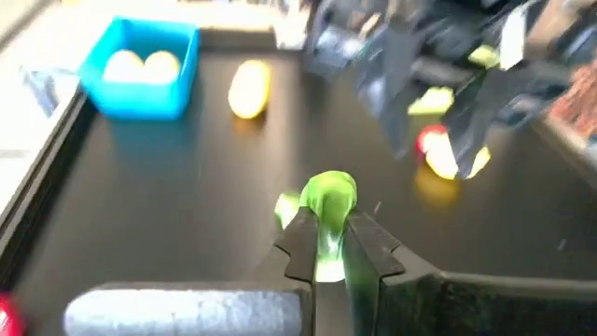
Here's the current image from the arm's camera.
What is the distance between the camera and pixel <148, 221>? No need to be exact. 0.31 m
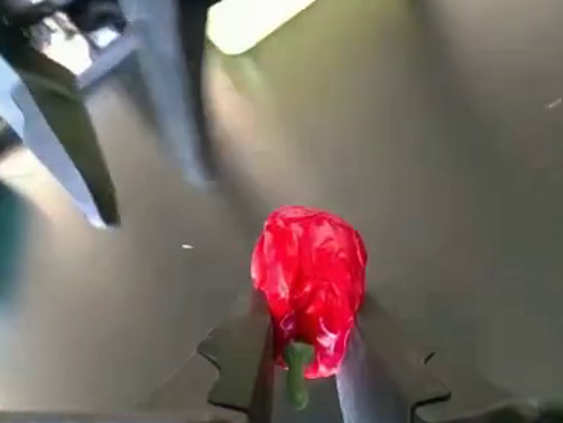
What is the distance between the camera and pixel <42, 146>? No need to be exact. 0.15 m
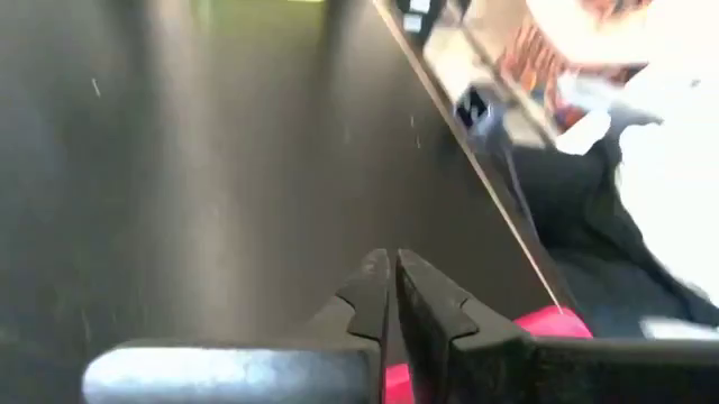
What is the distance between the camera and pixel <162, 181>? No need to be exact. 0.27 m
